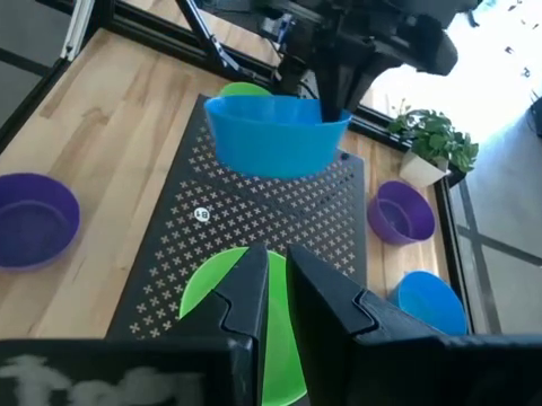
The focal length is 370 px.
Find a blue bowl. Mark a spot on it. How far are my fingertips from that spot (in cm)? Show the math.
Where the fingertips would meet: at (286, 264), depth: about 10.9 cm
Blue bowl: at (276, 141), depth: about 25.3 cm
Ahead = object depth - fingertip depth = 25.3 - 10.9 = 14.4 cm
Right of the fingertips: about 0.7 cm
Down from the fingertips: about -6.0 cm
Total distance = sqrt(ahead^2 + right^2 + down^2) = sqrt(14.4^2 + 0.7^2 + (-6.0)^2) = 15.6 cm
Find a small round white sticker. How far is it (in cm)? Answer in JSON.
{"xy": [200, 212], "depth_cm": 35.7}
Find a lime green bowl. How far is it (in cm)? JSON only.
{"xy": [286, 388], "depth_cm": 27.9}
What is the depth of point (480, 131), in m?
2.806
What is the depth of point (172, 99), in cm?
63.1
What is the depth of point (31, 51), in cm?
164.5
